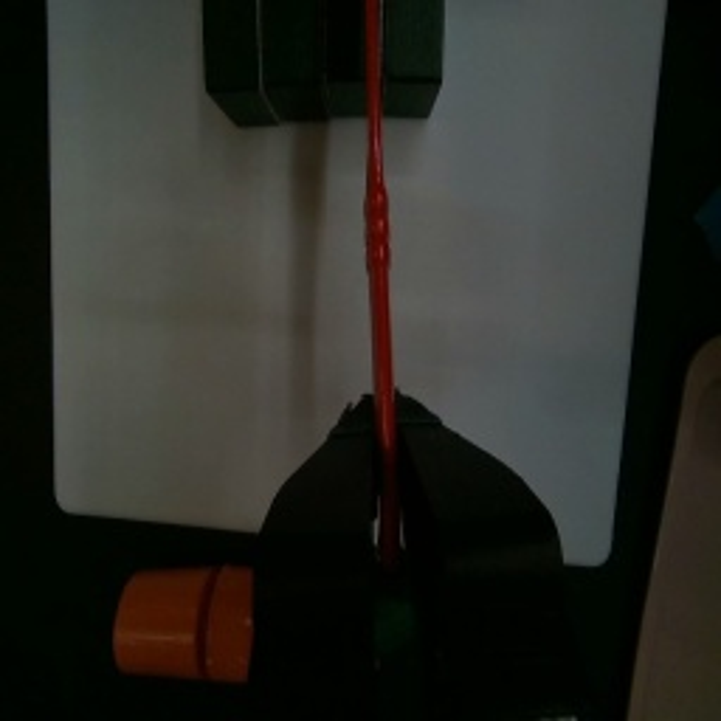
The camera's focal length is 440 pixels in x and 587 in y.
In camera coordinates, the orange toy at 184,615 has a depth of 197mm.
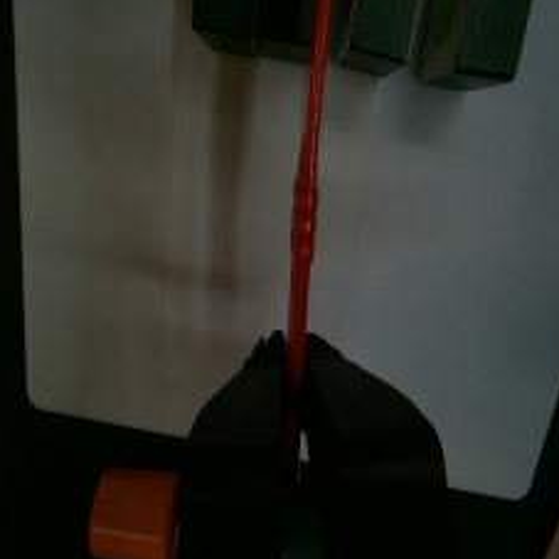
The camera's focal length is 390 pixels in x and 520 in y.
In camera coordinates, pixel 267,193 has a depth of 184mm.
